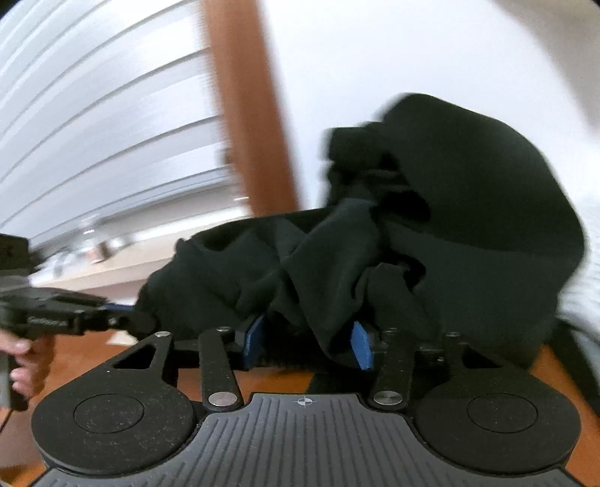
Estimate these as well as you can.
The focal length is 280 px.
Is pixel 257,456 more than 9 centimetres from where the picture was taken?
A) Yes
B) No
B
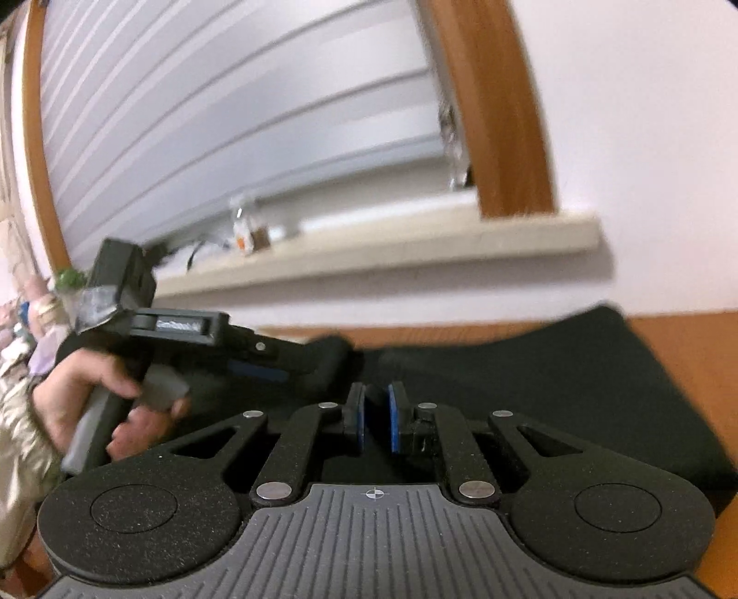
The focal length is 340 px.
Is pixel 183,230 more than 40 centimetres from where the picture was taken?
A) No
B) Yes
B
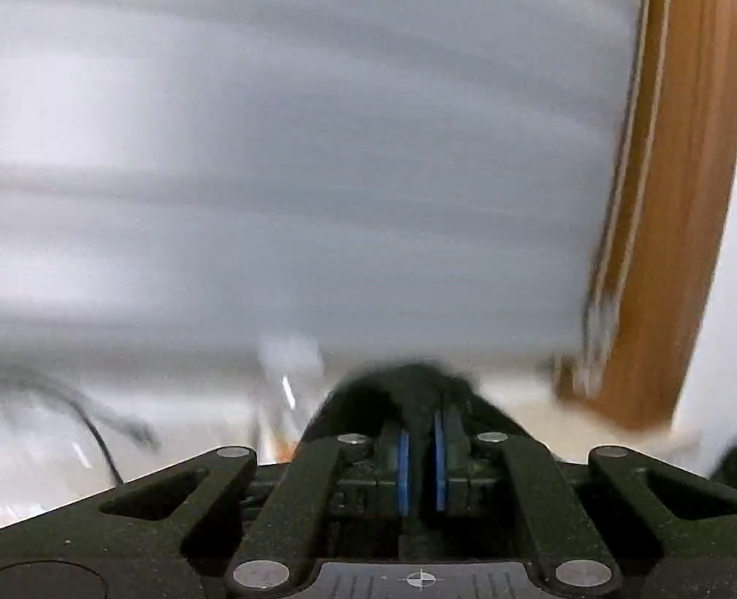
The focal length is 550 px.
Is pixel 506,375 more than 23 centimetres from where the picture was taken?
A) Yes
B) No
A
